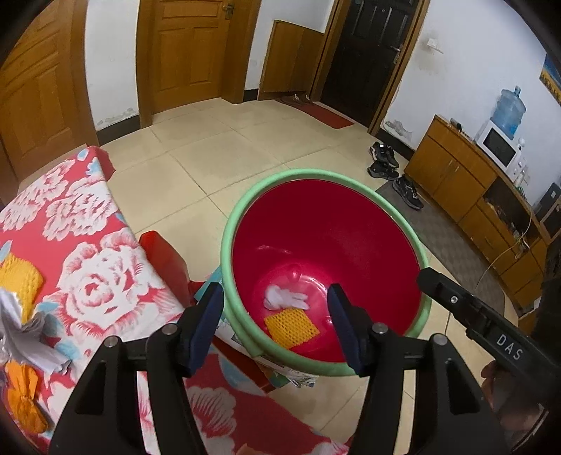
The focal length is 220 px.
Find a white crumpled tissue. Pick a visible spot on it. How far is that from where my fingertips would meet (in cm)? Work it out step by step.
Where the fingertips would meet: at (277, 287), depth ≈ 13.1 cm
White crumpled tissue: at (284, 298), depth ≈ 40.5 cm
Forward = object depth - fingertip depth = 40.5 - 13.1 = 27.4 cm
Right of the fingertips ≈ 1.3 cm
Down from the fingertips ≈ 9.5 cm
Distance = √(forward² + right² + down²) = √(27.4² + 1.3² + 9.5²) = 29.0 cm
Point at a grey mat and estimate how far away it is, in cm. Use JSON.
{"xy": [452, 245], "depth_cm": 107.9}
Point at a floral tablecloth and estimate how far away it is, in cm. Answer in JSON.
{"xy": [105, 280], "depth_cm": 12.8}
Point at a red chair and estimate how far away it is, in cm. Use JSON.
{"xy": [165, 259], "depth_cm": 26.5}
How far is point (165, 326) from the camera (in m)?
0.073
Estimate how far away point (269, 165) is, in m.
1.194
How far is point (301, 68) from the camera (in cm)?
183.4
